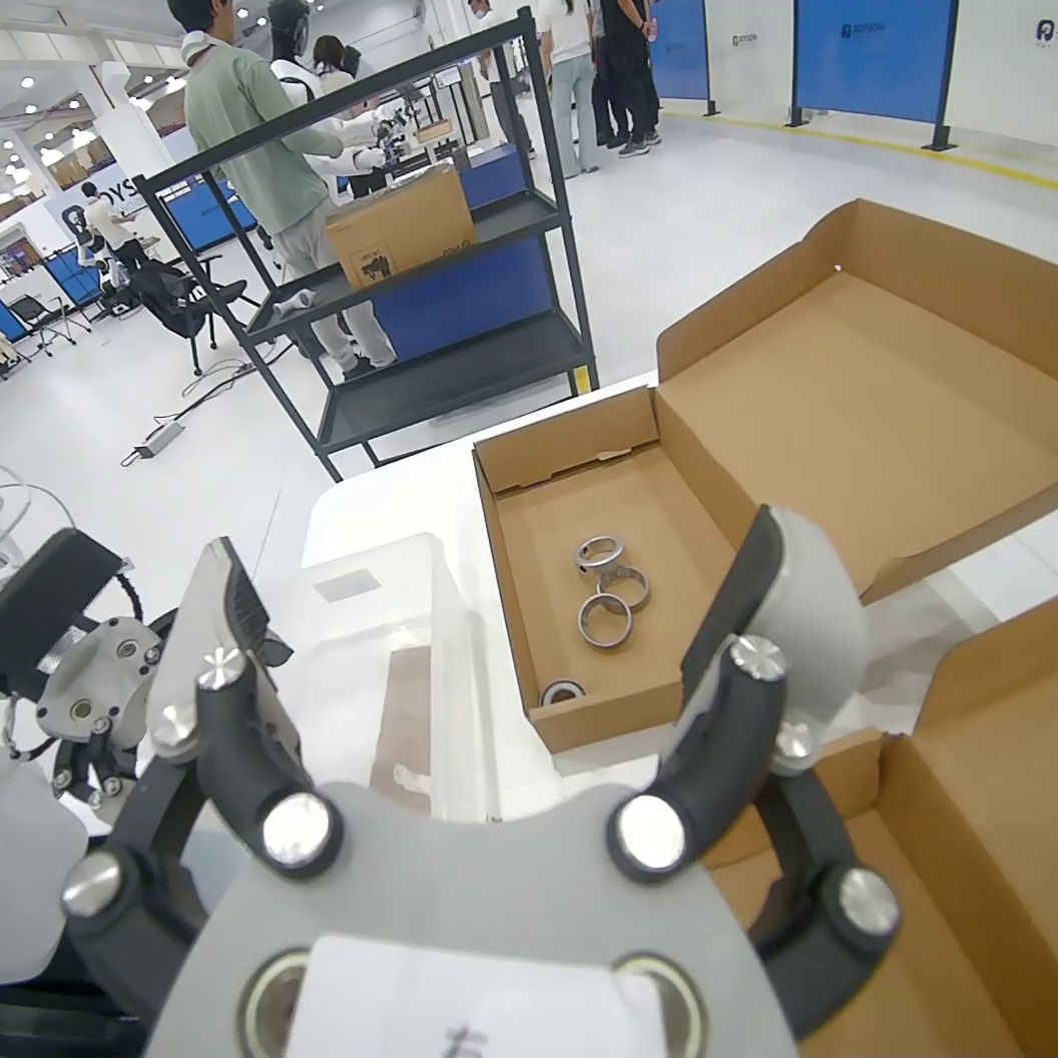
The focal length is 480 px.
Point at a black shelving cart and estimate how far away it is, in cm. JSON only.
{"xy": [539, 347], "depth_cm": 142.8}
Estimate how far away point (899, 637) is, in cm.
33.8
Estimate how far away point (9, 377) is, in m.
4.937
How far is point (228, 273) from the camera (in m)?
4.158
